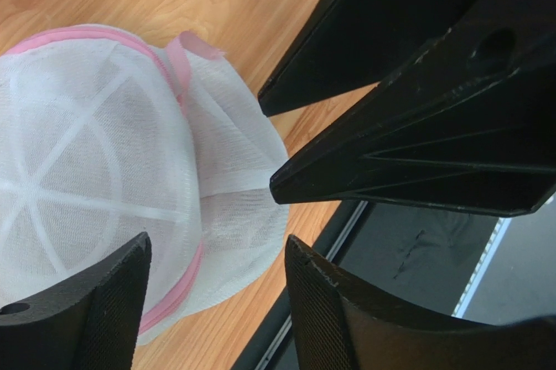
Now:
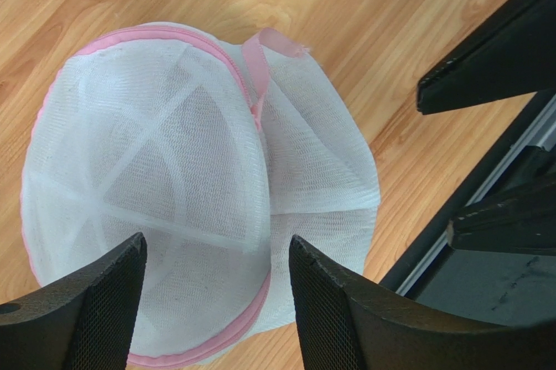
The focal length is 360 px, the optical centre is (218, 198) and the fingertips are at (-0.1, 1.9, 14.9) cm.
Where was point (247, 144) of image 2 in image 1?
[175, 126]
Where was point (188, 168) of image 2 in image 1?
[122, 149]
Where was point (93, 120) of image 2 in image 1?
[27, 112]
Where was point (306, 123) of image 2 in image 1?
[226, 115]
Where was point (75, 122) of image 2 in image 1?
[8, 115]
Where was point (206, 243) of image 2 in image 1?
[141, 217]
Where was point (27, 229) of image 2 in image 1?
out of view
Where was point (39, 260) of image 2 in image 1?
out of view
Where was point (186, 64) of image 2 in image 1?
[116, 59]
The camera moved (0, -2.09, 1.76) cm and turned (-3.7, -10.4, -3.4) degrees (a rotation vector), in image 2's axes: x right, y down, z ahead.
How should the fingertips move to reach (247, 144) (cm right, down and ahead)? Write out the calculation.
Same point in image 1: (175, 126)
Lens distortion: small
Without the rotation = (175, 126) rotated by (3.7, 10.4, 3.4) degrees = (246, 101)
Parallax in y = 101 − 144 = -43 px
Pixels from centre = 101 − 198 = -97 px
Depth = (focal length × move down − pixels from centre × move ahead) / parallax = (360 × (-2.09) − (-97) × 1.76) / (-43) = (-752.4 − (-170.72)) / (-43) = -581.68 / (-43) = 13.5 cm
Right of the camera = (x − centre x) × depth / focal length = (247 − 218) × 13.5 / 360 = 1.1 cm
Down from the camera = (y − centre y) × depth / focal length = (144 − 198) × 13.5 / 360 = -2.0 cm
From the fingertips = (right, down, depth) − fingertips = (1.1, -2.0, 13.5) − (-0.1, 1.9, 14.9) = (1.2, -3.9, -1.4) cm
Would the fingertips close on that exact spot? no
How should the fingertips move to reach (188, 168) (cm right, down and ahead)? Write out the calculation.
Same point in image 1: (122, 149)
Lens distortion: small
Without the rotation = (122, 149) rotated by (3.7, 10.4, 3.4) degrees = (192, 123)
Parallax in y = 123 − 168 = -45 px
Pixels from centre = 123 − 198 = -75 px
Depth = (focal length × move down − pixels from centre × move ahead) / parallax = (360 × (-2.09) − (-75) × 1.76) / (-45) = (-752.4 − (-132)) / (-45) = -620.4 / (-45) = 13.8 cm
Right of the camera = (x − centre x) × depth / focal length = (188 − 218) × 13.8 / 360 = -1.1 cm
Down from the camera = (y − centre y) × depth / focal length = (168 − 198) × 13.8 / 360 = -1.1 cm
From the fingertips = (right, down, depth) − fingertips = (-1.1, -1.1, 13.8) − (-0.1, 1.9, 14.9) = (-1.0, -3.0, -1.1) cm
Would the fingertips close on that exact spot? no
